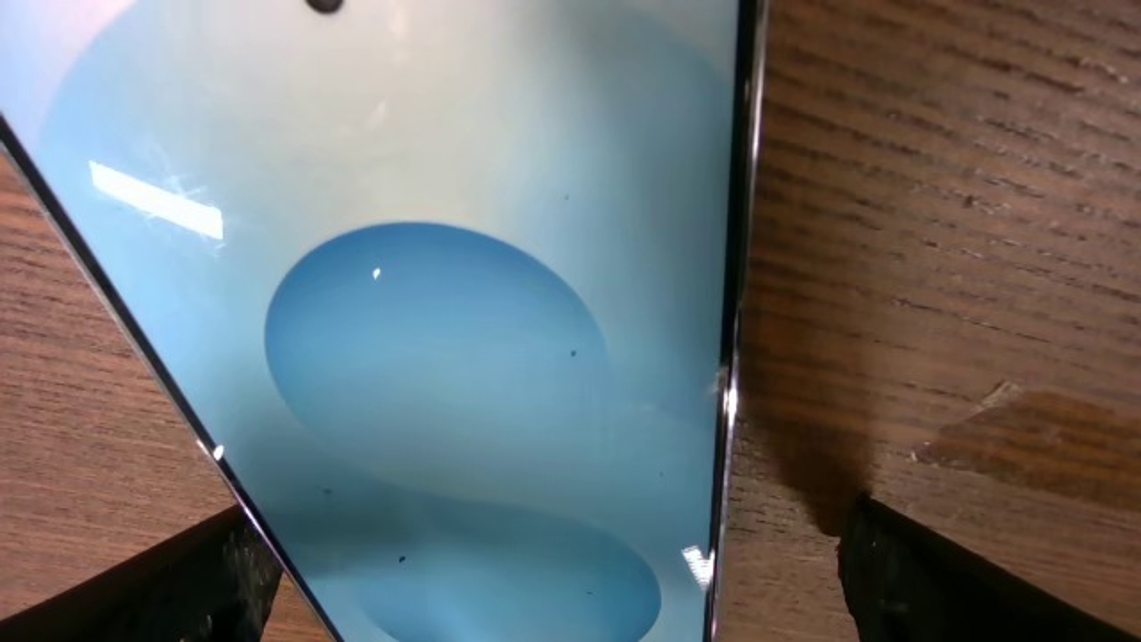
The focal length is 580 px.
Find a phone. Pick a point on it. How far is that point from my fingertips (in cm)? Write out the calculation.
Where the fingertips would meet: at (565, 527), depth ≈ 9.5 cm
Phone: at (398, 202), depth ≈ 6.1 cm
Ahead = object depth − fingertip depth = 6.1 − 9.5 = -3.4 cm
Right of the fingertips ≈ -1.7 cm
Down from the fingertips ≈ -4.6 cm
Total distance = √(ahead² + right² + down²) = √((-3.4)² + (-1.7)² + (-4.6)²) = 6.0 cm
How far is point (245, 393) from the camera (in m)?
0.075
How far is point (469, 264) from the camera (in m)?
0.065
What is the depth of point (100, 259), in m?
0.067
